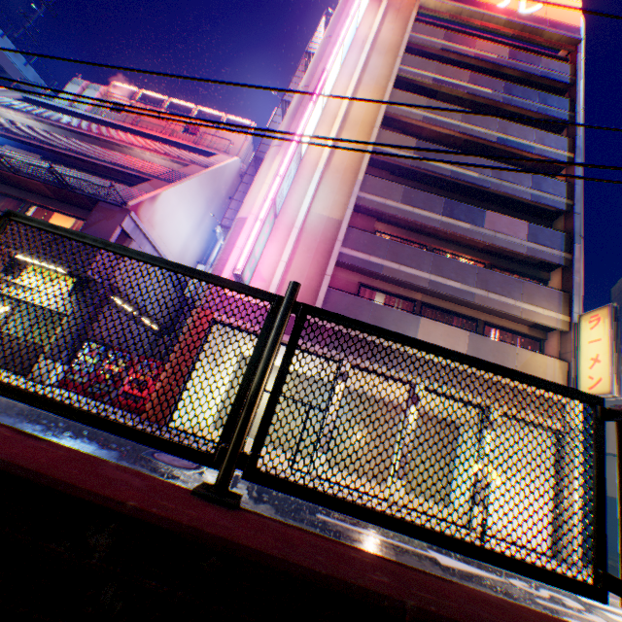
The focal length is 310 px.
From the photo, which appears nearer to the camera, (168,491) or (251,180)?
(168,491)

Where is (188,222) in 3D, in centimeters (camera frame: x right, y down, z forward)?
(-692, -501, 1752)

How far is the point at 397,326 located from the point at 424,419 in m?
9.25

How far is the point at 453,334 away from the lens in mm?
12508

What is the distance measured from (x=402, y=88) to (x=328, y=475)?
845 inches

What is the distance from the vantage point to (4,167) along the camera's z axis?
1261 cm

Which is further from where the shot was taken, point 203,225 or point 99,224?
point 203,225

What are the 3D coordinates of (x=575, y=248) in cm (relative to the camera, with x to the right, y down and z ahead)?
(1203, -285, 1412)

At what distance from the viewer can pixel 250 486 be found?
754cm

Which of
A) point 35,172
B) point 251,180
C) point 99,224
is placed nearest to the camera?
point 99,224

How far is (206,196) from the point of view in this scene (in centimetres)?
1870

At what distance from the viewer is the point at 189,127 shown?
24125 millimetres

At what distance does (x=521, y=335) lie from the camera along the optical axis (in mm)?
14344

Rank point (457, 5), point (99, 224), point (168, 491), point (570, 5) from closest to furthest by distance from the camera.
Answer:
1. point (168, 491)
2. point (99, 224)
3. point (457, 5)
4. point (570, 5)

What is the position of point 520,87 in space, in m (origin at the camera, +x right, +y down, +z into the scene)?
(11.96, -12.74, 17.77)

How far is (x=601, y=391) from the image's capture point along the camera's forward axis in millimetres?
10625

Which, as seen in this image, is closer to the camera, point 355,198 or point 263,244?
point 263,244

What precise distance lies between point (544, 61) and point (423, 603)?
27418mm

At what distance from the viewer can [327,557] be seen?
133cm

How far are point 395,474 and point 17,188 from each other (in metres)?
20.1

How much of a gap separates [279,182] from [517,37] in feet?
64.4

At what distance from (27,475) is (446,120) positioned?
67.3 ft

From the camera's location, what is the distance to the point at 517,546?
1054cm
